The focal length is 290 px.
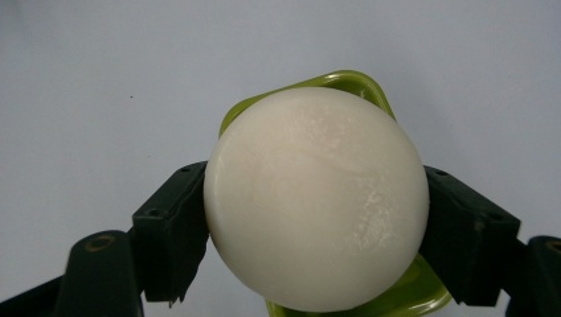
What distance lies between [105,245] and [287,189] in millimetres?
43

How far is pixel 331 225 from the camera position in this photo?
0.071 m

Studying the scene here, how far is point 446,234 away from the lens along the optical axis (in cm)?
7.5

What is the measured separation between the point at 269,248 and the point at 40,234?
0.184 meters

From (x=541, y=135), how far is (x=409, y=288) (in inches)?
5.51

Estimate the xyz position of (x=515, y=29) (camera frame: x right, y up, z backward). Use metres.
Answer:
(0.170, 0.093, -0.206)

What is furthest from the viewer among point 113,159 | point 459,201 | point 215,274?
point 113,159

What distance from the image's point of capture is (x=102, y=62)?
0.210 meters

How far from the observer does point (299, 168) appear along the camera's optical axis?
0.073 metres

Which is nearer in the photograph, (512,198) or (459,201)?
(459,201)

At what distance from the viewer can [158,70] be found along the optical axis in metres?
0.206

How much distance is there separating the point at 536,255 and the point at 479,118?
161mm

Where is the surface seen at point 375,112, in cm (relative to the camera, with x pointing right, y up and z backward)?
(2.6, 1.2, -7.8)

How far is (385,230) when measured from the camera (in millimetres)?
72

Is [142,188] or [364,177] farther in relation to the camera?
[142,188]

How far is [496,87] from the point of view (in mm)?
195

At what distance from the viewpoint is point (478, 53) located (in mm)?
202
